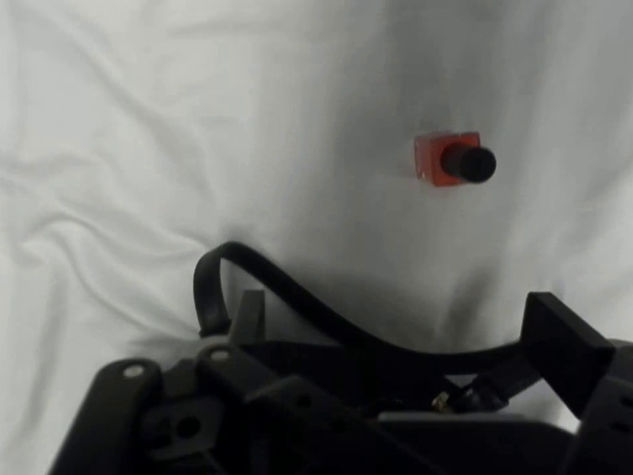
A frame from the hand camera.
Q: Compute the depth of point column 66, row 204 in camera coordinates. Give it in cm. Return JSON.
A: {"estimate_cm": 31.1}
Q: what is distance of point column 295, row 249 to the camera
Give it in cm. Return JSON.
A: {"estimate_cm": 32.1}
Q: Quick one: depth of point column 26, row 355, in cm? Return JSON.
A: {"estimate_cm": 33.4}
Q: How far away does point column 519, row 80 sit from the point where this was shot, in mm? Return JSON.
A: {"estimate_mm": 297}
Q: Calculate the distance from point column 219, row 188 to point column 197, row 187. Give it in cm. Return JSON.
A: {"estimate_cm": 1.4}
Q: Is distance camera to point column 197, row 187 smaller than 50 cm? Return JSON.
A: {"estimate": true}
